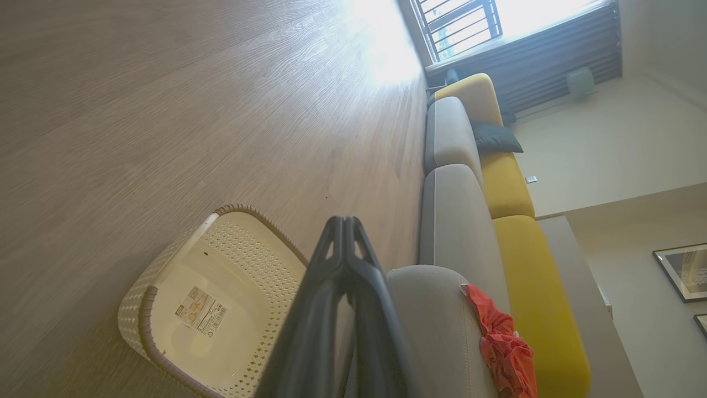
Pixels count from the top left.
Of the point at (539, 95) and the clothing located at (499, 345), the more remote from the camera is the point at (539, 95).
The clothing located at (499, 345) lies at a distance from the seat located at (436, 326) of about 6in.
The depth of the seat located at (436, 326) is 25in.
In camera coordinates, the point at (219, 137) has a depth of 23in.
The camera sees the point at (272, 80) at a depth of 31in.
